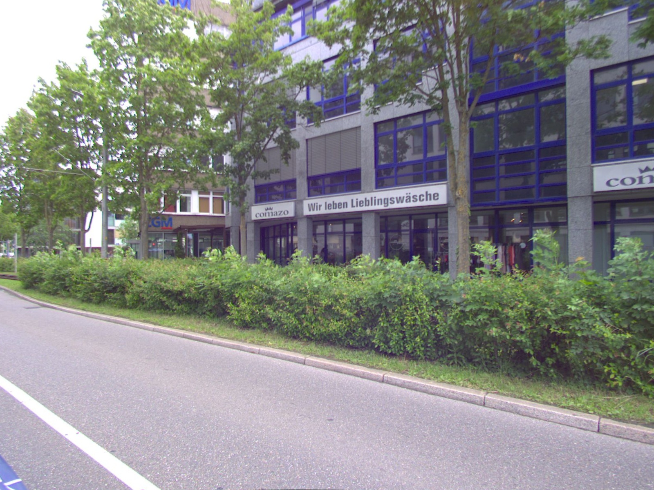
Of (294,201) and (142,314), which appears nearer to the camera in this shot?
(142,314)

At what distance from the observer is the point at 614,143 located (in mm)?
12385

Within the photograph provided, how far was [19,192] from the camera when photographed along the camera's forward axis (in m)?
36.0

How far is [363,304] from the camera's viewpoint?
5.92m

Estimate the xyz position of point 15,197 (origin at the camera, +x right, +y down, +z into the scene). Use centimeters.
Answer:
(-2960, -440, 3706)

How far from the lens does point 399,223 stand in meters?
21.7

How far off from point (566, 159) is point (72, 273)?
1588 cm

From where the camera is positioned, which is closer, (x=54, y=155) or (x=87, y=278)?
(x=87, y=278)

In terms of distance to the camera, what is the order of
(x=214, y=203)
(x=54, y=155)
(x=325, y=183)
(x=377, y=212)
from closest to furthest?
1. (x=377, y=212)
2. (x=325, y=183)
3. (x=54, y=155)
4. (x=214, y=203)

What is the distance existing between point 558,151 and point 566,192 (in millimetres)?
1328

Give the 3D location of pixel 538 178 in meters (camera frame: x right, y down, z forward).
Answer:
(7.05, -2.15, 14.08)

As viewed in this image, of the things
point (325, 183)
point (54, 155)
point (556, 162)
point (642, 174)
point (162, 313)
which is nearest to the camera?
point (162, 313)

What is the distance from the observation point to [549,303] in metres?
4.47

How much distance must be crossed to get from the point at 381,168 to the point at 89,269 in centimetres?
1141

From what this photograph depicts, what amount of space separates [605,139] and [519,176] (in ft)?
8.46

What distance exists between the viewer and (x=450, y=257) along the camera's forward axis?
57.7ft

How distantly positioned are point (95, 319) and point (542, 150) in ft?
47.1

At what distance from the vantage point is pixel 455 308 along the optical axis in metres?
5.31

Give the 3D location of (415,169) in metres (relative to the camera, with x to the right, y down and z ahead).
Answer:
(3.45, -2.88, 16.27)

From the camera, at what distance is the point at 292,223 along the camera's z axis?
23557mm

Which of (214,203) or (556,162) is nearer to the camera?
(556,162)

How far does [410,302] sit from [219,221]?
2875 cm

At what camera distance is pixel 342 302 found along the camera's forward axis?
6017mm
